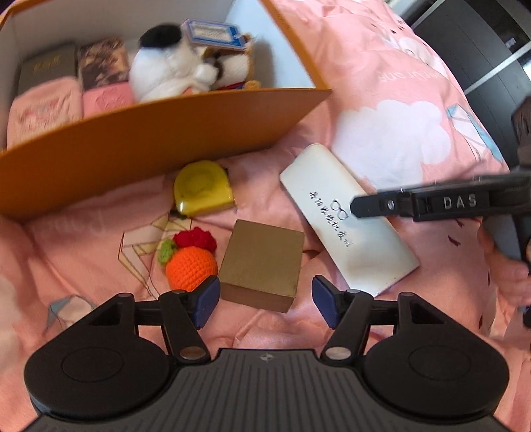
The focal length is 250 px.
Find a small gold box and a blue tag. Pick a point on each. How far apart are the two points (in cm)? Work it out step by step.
Small gold box: at (262, 264), depth ≈ 18.0 cm
Blue tag: at (212, 33), depth ≈ 17.3 cm
Offset across the image ≈ 20.7 cm
Depth offset = 18.0 − 17.3 = 0.7 cm
Straight-line distance = √(offset across the image² + depth offset²) = √(20.7² + 0.7²) = 20.7 cm
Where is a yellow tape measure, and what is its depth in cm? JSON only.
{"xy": [202, 188], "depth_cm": 21.3}
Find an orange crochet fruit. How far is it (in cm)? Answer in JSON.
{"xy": [191, 266], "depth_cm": 16.8}
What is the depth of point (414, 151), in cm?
22.1
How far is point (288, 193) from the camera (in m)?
0.250
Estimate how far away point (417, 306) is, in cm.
8.0
